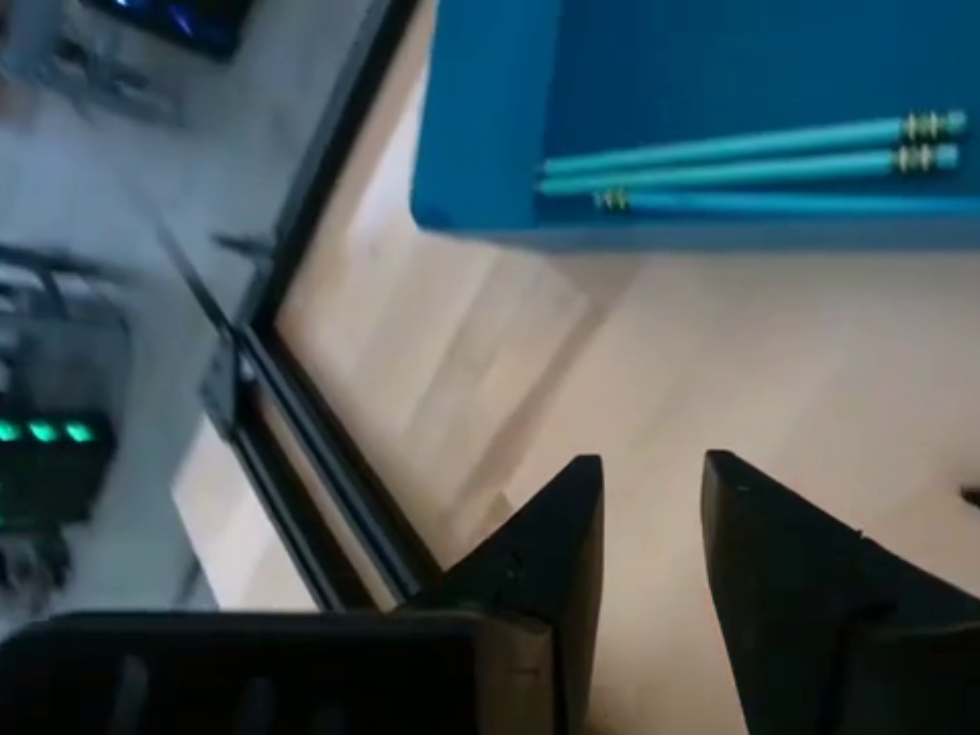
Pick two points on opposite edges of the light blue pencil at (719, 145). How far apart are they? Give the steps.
True size ~ 17.8 cm
Edges: (545, 162), (966, 123)
Size in the image = sqrt((966 - 545)**2 + (162 - 123)**2) = 423 px
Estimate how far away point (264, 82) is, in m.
2.33
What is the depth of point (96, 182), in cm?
325.0
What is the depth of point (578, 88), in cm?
32.0
